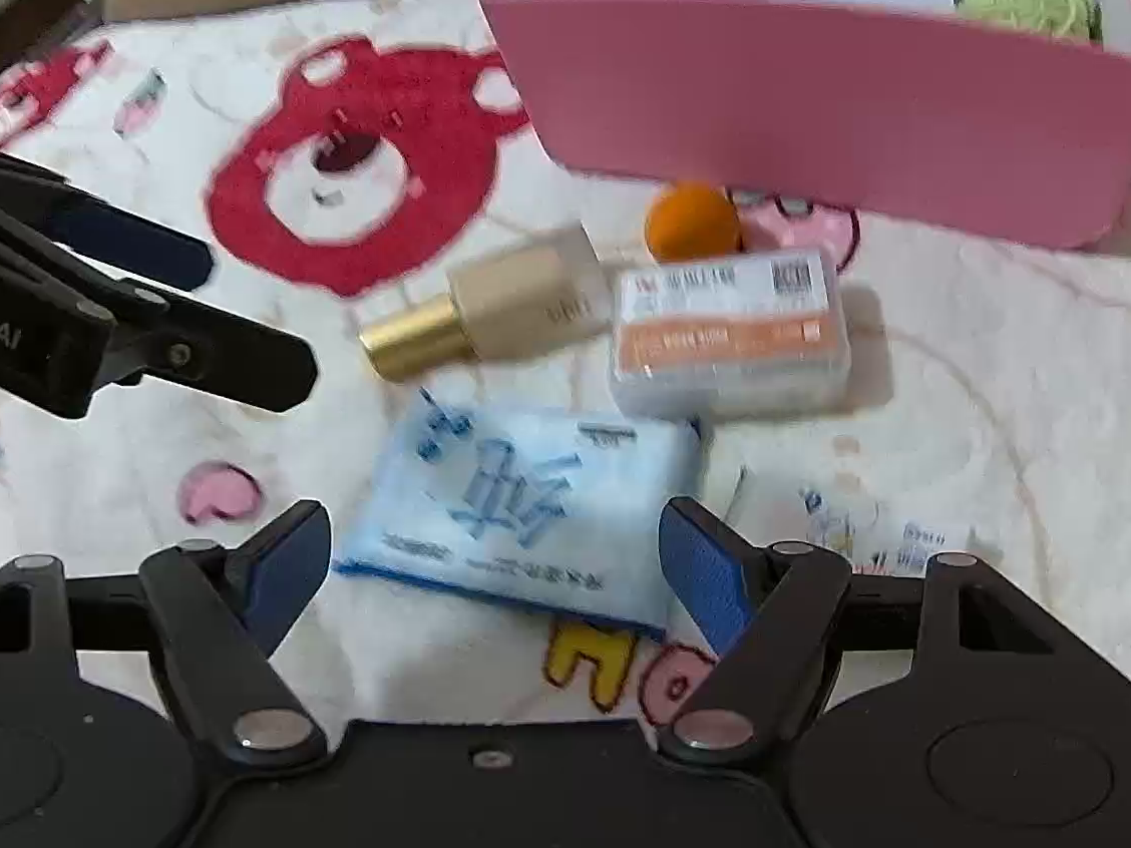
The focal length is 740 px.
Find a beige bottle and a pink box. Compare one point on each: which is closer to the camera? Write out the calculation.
Beige bottle: pixel (501, 309), depth ≈ 31.1 cm
Pink box: pixel (832, 133), depth ≈ 27.0 cm
Compare the depths: 27.0 < 31.1
Closer to the camera: pink box
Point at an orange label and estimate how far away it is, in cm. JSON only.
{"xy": [729, 334], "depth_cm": 25.7}
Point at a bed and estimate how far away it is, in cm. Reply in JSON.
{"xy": [1003, 374], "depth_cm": 23.4}
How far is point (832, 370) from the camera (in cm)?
24.0
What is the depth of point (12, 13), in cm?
112.3
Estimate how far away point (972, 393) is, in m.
0.23
